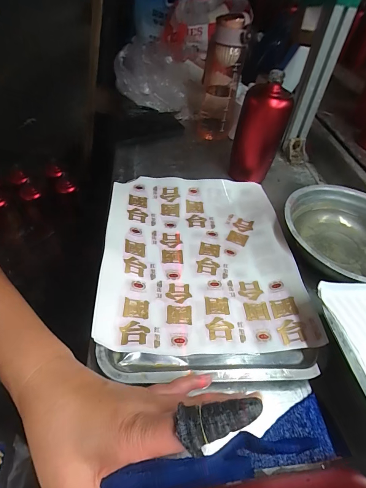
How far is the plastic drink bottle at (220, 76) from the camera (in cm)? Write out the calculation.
Edge pixels: (235, 13), (206, 140)
Physical span ≈ 28.0 cm
Span in the image = √((235 − 206)² + (140 − 13)²) = 130 px
Focal length ≈ 280 px
Depth = focal length × physical span / span in the image = 280 × 28.0 / 130 = 60.3 cm
